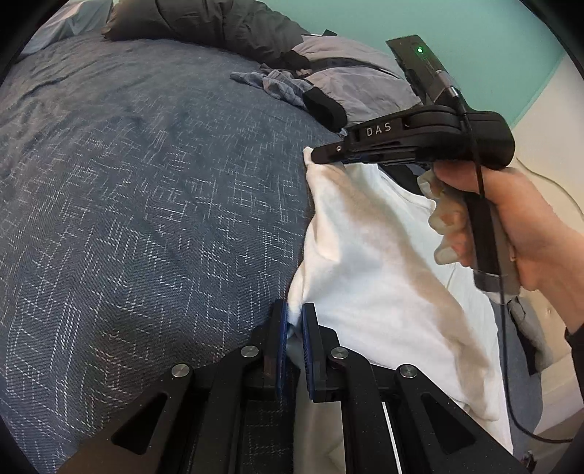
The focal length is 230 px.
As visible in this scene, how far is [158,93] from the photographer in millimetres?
171

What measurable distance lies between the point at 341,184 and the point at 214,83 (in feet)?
0.790

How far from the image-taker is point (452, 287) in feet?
0.876

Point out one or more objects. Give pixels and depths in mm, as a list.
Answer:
- white T-shirt (379, 269): 174 mm
- dark blue patterned bedspread (145, 204): 102 mm

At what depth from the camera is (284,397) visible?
0.287ft

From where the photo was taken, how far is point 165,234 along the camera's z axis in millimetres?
100

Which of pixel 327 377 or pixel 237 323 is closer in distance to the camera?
pixel 327 377

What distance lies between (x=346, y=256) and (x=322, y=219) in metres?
0.032

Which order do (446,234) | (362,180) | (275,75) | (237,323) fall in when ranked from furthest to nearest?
(275,75)
(362,180)
(446,234)
(237,323)

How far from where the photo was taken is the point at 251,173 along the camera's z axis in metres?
0.165

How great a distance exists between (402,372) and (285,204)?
0.437 feet

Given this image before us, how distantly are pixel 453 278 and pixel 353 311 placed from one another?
10.23 inches

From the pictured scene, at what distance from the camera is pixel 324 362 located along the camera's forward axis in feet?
0.253

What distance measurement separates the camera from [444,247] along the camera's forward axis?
155mm

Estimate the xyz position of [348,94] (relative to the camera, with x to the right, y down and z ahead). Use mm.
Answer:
(108, -295, 347)

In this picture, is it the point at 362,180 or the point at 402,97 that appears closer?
the point at 362,180

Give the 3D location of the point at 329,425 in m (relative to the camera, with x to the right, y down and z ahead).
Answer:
(0.020, 0.091, 0.090)

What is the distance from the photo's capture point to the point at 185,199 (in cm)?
11.8
